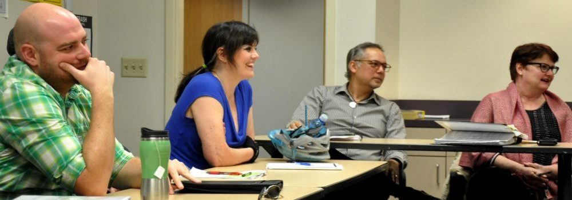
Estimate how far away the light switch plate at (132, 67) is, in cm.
491.8
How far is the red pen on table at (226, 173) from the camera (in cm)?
243.4
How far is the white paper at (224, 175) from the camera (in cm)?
239.6
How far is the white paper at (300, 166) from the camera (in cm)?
283.6
